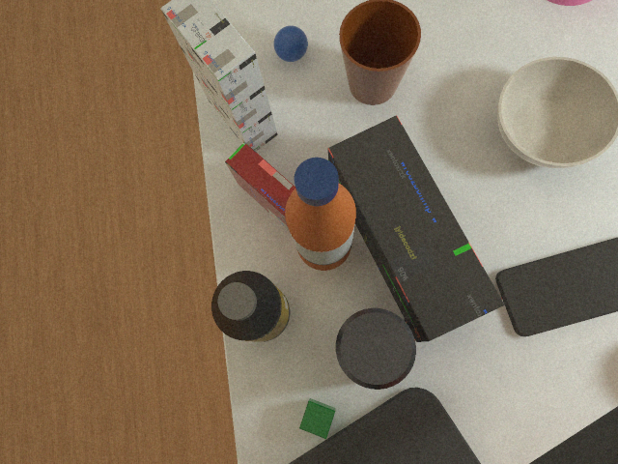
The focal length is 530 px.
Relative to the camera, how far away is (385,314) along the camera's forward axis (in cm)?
44.5

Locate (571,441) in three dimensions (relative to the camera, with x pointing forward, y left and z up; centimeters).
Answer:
(41.7, -20.0, -16.0)

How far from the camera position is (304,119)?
2.023ft

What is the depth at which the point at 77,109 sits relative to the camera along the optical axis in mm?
1452

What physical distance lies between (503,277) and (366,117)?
0.755ft

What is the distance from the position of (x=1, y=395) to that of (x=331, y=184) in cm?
130.4

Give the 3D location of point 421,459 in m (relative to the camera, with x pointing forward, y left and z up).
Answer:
(0.524, -0.109, -0.222)

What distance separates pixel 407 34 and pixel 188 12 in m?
0.228

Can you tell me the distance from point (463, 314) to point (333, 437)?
0.591ft

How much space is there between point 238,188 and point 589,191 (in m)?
0.379

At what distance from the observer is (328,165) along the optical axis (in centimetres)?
36.0

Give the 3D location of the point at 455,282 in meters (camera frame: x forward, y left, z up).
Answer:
(0.491, -0.133, -0.046)

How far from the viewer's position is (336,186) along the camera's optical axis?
357 millimetres

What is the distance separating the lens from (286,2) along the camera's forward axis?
65.0cm

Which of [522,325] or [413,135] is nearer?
[522,325]

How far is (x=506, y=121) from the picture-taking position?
1.934 ft

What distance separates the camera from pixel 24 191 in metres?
1.409

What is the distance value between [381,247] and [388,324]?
3.33 inches

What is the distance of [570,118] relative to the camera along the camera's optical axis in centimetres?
59.5
